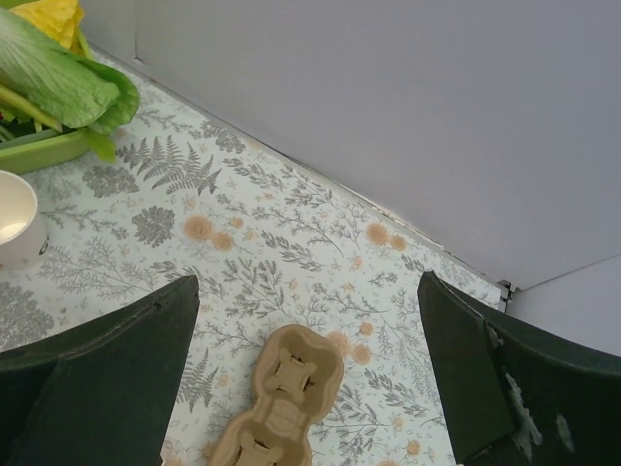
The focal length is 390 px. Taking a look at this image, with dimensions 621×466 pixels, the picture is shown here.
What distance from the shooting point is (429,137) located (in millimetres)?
544

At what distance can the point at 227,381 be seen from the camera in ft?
1.65

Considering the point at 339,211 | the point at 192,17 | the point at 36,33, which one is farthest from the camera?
the point at 339,211

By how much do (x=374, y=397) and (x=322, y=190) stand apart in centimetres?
33.3

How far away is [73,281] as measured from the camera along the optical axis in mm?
494

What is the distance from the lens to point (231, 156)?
640 millimetres

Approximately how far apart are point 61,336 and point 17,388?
32 mm

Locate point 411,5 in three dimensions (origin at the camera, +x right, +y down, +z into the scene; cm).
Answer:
(10.9, -24.5, 41.9)

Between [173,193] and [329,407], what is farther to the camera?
[173,193]

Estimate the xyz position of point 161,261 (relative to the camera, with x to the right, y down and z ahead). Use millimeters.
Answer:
(-204, 39, 538)

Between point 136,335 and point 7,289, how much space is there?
492 millimetres

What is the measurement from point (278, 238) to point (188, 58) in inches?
12.32

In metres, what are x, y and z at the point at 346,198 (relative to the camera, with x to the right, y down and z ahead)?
(0.062, -0.059, 0.676)

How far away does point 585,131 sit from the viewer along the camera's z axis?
1.465 ft

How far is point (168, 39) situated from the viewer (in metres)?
0.60

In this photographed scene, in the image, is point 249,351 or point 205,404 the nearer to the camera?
point 205,404

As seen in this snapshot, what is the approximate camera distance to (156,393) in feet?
0.36

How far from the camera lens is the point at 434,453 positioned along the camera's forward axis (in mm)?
546

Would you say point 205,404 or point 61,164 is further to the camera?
point 61,164

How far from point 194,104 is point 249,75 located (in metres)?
0.13

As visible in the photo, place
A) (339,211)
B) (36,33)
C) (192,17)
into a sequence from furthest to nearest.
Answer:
1. (339,211)
2. (192,17)
3. (36,33)

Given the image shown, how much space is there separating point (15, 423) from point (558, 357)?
0.09 metres

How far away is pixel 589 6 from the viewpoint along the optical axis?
357mm
